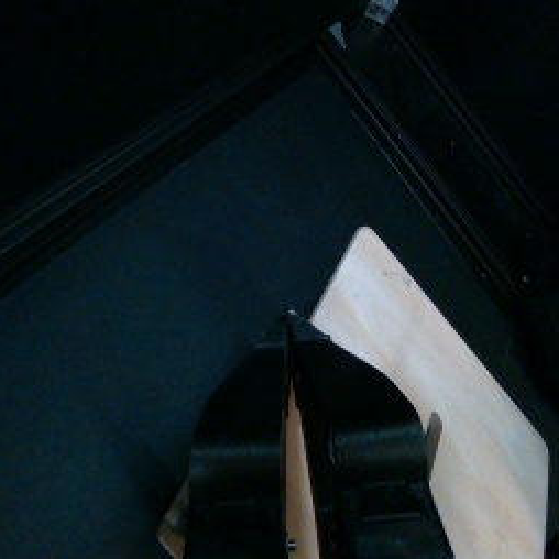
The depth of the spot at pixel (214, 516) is 6.9 centimeters.
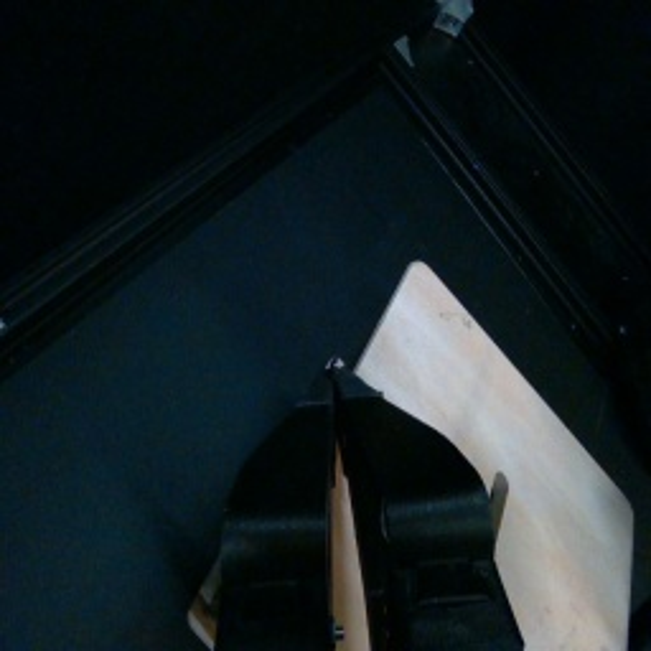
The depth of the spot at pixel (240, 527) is 7.1 centimeters.
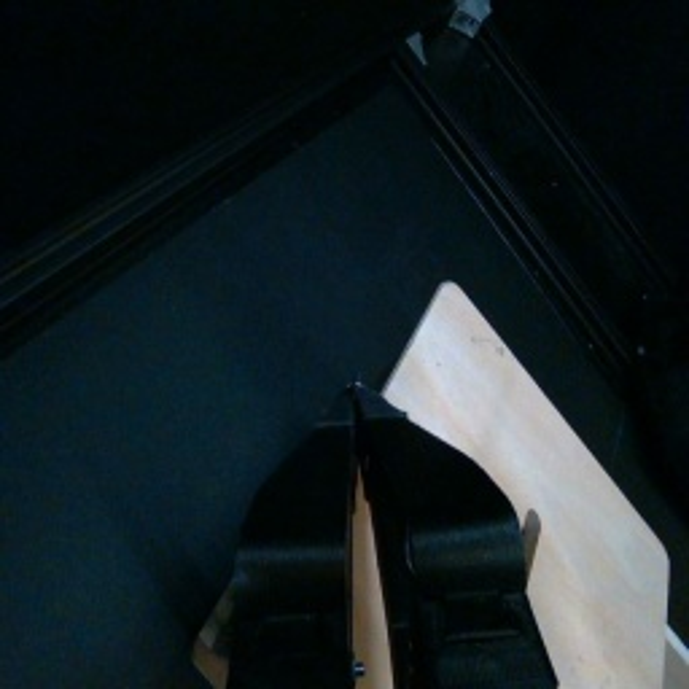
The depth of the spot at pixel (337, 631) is 7.0 centimeters.
